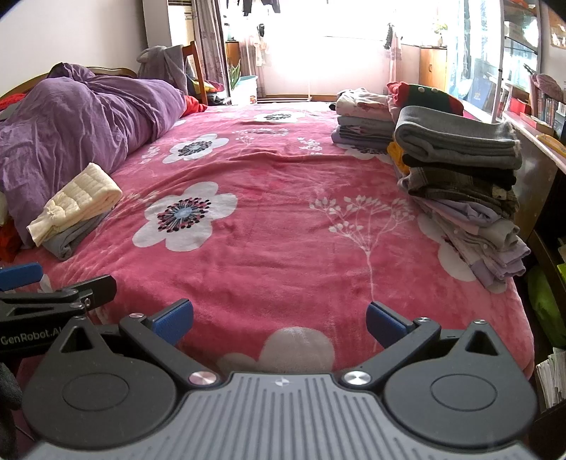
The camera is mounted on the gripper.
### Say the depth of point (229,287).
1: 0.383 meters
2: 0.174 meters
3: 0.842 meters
1

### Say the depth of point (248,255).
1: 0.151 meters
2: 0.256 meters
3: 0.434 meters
3

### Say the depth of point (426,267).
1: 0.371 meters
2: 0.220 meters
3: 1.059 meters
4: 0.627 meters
1

